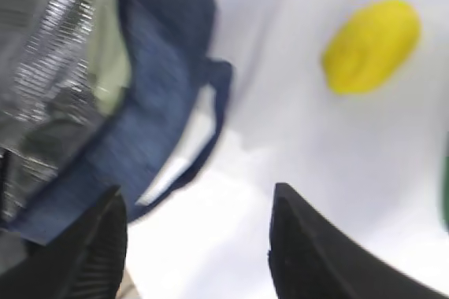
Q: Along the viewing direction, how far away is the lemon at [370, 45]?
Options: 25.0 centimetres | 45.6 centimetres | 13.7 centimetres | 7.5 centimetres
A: 25.0 centimetres
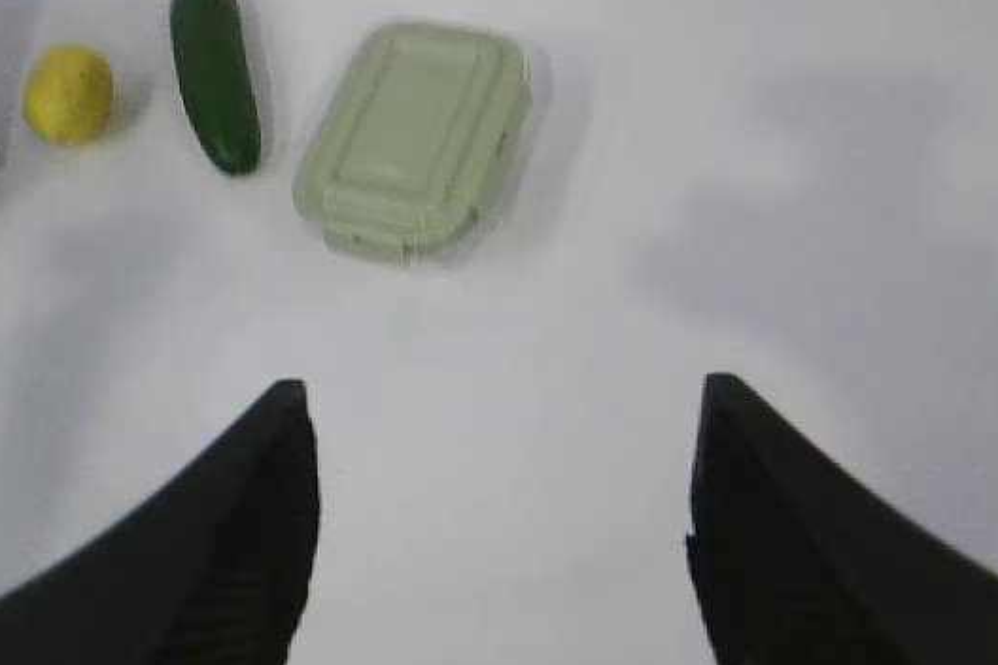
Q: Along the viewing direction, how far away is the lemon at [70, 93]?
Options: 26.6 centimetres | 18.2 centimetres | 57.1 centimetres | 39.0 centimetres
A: 57.1 centimetres
